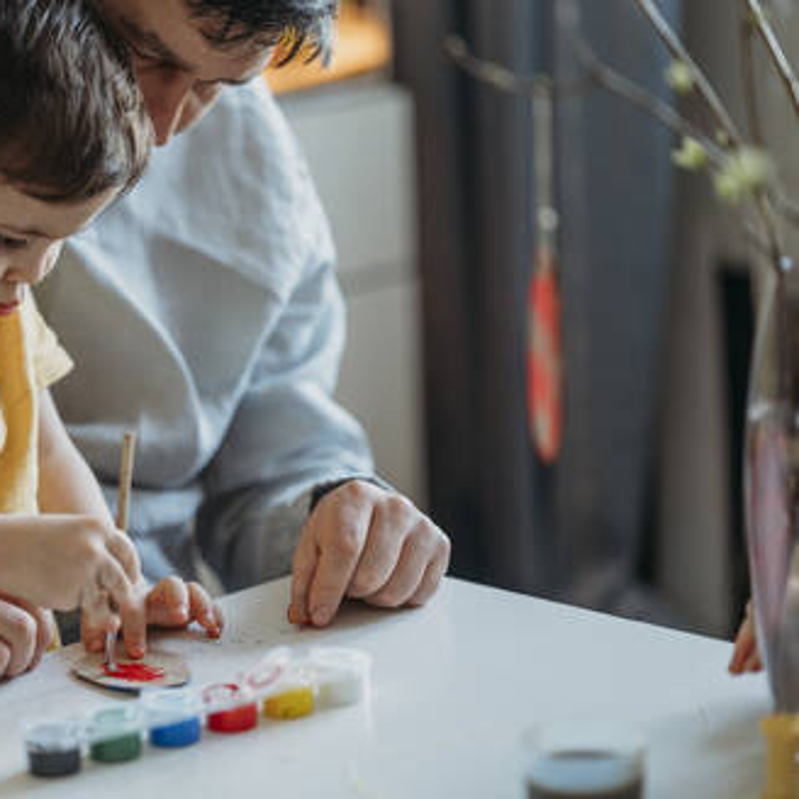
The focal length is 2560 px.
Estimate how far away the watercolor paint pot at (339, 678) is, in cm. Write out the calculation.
Endpoints: (308, 663), (370, 663)
Actual span ≈ 3.2 cm
Apparent span = 370 - 308 = 62 px
Depth = focal length · actual span / apparent span = 2560 · 3.2 / 62 = 132.1 cm
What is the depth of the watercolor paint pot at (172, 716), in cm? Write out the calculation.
Endpoints: (143, 716), (204, 716)
Actual span ≈ 3.0 cm
Apparent span = 204 - 143 = 61 px
Depth = focal length · actual span / apparent span = 2560 · 3.0 / 61 = 125.9 cm
